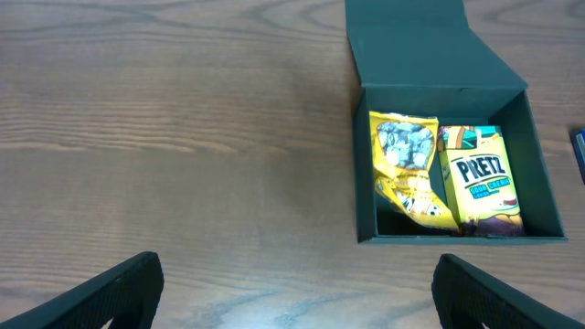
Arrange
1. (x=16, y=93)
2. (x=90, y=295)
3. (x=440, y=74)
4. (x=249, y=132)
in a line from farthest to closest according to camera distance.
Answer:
(x=16, y=93) > (x=249, y=132) > (x=440, y=74) > (x=90, y=295)

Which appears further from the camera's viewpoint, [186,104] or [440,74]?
[186,104]

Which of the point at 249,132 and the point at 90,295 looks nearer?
the point at 90,295

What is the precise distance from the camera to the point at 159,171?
0.414 m

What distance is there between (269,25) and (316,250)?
36.7 cm

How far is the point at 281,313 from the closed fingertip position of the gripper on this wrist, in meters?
0.297

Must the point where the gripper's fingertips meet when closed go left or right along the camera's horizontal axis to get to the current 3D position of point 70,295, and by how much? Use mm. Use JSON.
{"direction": "left", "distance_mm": 48}

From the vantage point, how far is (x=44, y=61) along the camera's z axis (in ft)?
1.567

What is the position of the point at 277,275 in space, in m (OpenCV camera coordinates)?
(-0.022, 0.137, 0.368)

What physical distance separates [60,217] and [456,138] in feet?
1.765

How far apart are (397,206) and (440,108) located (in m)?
0.153

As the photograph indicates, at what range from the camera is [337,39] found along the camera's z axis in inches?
18.85

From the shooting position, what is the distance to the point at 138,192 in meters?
0.405

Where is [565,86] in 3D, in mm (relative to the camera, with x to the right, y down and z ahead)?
(408, -118, 443)

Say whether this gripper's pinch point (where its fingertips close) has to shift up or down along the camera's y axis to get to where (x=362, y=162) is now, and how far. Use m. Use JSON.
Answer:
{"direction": "up", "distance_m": 0.037}

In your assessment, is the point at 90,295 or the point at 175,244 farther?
the point at 175,244

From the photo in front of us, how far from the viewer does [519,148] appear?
1.182 feet

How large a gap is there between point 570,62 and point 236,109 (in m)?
0.522

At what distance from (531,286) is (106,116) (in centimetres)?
61.8

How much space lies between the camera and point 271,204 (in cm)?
39.6

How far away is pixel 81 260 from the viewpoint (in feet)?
1.243

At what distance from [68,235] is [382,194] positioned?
0.413 meters

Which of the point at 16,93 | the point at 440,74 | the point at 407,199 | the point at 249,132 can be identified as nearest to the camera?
the point at 407,199

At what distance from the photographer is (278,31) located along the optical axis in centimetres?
48.7

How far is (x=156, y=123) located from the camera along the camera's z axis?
437mm

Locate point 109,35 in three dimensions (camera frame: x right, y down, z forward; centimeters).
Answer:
(-31.2, -21.7, 49.2)

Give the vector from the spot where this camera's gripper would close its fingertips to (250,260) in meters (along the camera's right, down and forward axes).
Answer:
(-0.055, 0.086, 0.279)
